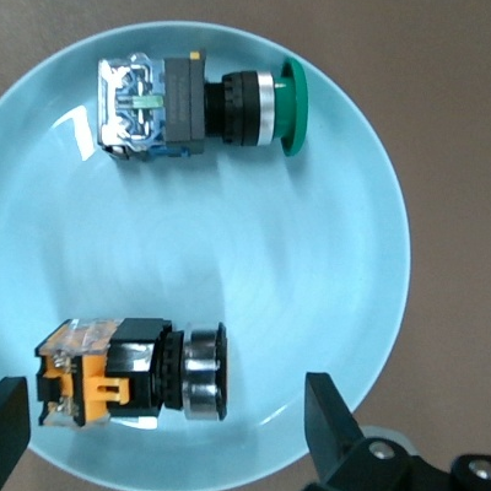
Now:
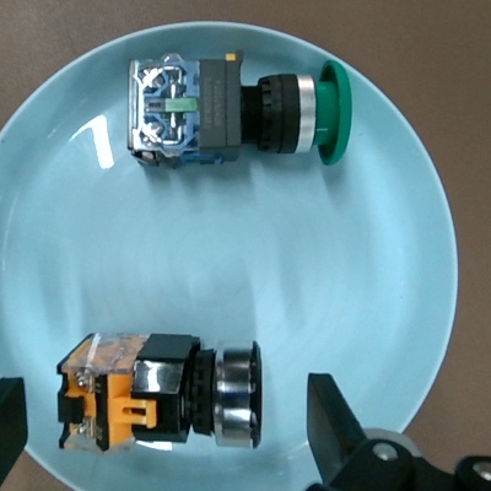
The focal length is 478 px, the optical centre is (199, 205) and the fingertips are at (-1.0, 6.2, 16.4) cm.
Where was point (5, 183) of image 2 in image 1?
out of view
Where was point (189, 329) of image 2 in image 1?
[161, 313]
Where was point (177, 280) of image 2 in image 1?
[149, 267]
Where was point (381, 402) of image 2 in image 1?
[342, 375]
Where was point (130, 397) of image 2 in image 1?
[104, 376]
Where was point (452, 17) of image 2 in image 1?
[407, 14]
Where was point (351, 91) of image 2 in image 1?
[308, 87]
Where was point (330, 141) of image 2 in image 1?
[290, 134]
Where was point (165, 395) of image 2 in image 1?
[136, 373]
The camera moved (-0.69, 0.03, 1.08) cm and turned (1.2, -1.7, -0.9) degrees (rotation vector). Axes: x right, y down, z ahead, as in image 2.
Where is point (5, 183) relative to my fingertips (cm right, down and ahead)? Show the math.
Same point in image 1: out of view, so can't triangulate
Depth ≈ 17.9 cm
Right of the camera = (x - centre x) × depth / focal length = (5 - 199) × 17.9 / 478 = -7.3 cm
Down from the camera = (y - centre y) × depth / focal length = (183 - 205) × 17.9 / 478 = -0.8 cm
Offset = (right, down, depth) - fingertips = (-7.3, -0.8, 17.9) - (-1.0, 6.2, 16.4) = (-6.3, -7.0, 1.5) cm
Would the fingertips close on that exact spot? no
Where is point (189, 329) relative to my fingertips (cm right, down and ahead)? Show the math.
Same point in image 1: (161, 313)
Lens distortion: small
With the camera's turn undone = (161, 313) rotated by (-1.2, 1.7, 0.9) degrees = (173, 323)
Parallax in x = 173 - 189 = -16 px
Pixels from centre = 173 - 199 = -26 px
Depth = (focal length × move right - pixels from centre × move ahead) / parallax = (478 × (-0.69) - (-26) × 1.08) / (-16) = (-329.82 - (-28.08)) / (-16) = -301.74 / (-16) = 18.9 cm
Right of the camera = (x - centre x) × depth / focal length = (189 - 199) × 18.9 / 478 = -0.4 cm
Down from the camera = (y - centre y) × depth / focal length = (329 - 205) × 18.9 / 478 = 4.9 cm
Offset = (right, down, depth) - fingertips = (-0.4, 4.9, 18.9) - (-1.0, 6.2, 16.4) = (0.6, -1.3, 2.5) cm
Would the fingertips close on that exact spot? no
